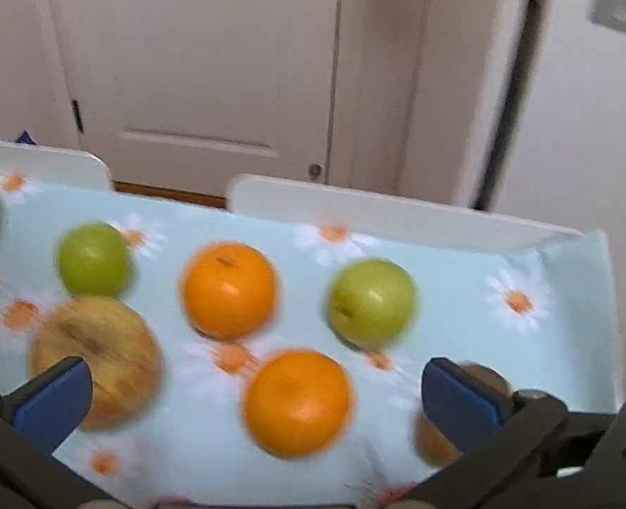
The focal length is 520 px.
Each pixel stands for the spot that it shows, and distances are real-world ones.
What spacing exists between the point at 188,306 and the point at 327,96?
41.63 inches

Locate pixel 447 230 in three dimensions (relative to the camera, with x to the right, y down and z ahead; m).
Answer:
(0.099, -0.017, 0.376)

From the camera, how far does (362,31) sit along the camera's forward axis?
112.7 cm

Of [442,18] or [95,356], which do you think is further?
[442,18]

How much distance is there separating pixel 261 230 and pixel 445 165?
249 mm

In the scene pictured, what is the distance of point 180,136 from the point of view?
56.31 inches

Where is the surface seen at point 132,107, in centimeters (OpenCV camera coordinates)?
(-50.7, -41.8, 138.4)

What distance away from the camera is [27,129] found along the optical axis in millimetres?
1282

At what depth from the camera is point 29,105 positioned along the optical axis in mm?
1263

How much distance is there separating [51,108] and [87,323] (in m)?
1.387

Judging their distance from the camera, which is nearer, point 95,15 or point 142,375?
point 142,375

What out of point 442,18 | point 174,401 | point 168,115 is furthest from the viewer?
point 168,115

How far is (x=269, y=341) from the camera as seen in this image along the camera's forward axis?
0.324 meters

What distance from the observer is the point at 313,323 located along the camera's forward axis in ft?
1.103

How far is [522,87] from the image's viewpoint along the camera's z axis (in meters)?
0.369

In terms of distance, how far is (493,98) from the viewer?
376 mm

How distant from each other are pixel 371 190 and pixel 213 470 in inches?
49.12

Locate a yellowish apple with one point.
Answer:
[108, 341]
